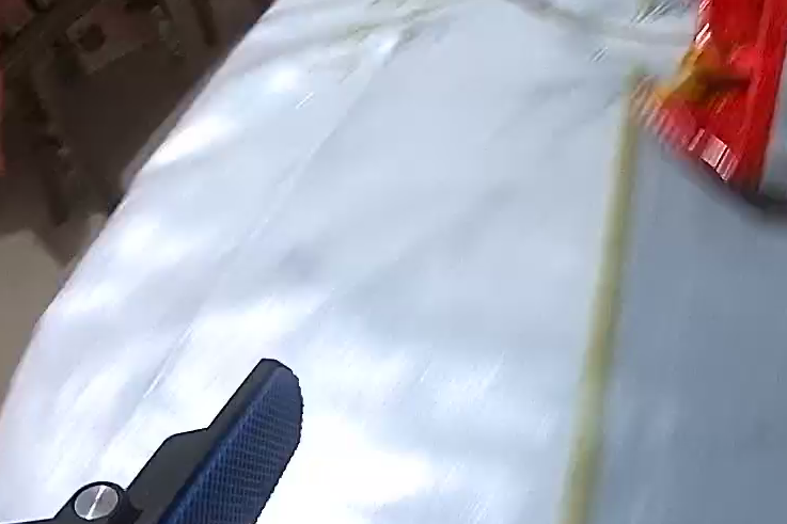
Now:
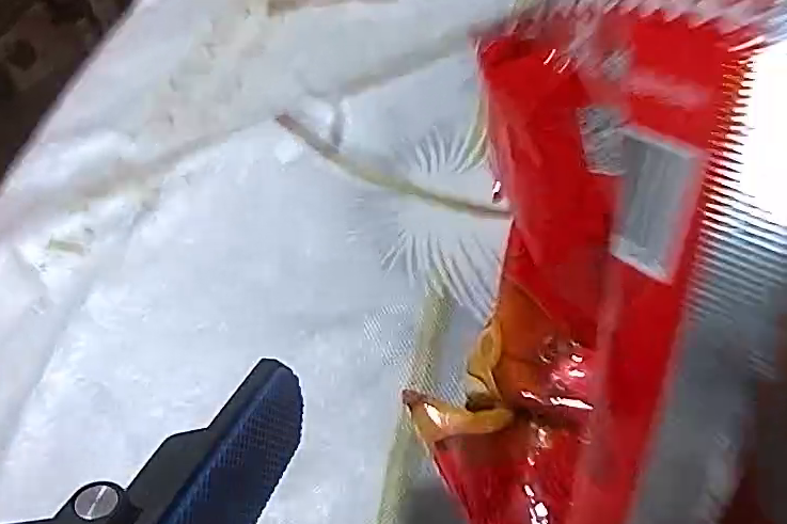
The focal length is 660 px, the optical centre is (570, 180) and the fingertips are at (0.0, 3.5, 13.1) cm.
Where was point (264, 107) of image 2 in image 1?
out of view
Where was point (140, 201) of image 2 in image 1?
[396, 36]
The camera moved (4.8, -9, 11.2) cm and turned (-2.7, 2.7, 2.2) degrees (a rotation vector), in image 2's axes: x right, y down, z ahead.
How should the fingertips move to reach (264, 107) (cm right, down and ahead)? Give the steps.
Match in image 1: out of view, so can't triangulate
Depth by eye: about 22.8 cm
Right of the camera: about -11.5 cm
Down from the camera: about -2.7 cm
Offset = (right, down, depth) - fingertips = (-11.5, -2.7, 22.8) - (0.0, 3.5, 13.1) = (-11.5, -6.2, 9.7) cm
Between the fingers? no
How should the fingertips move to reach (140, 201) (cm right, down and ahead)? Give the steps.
Match in image 1: (396, 36)
Lens distortion: too large to triangulate
Depth by eye: about 19.9 cm
Right of the camera: about -15.4 cm
Down from the camera: about 0.8 cm
Offset = (right, down, depth) - fingertips = (-15.4, 0.8, 19.9) - (0.0, 3.5, 13.1) = (-15.4, -2.7, 6.8) cm
Between the fingers? no
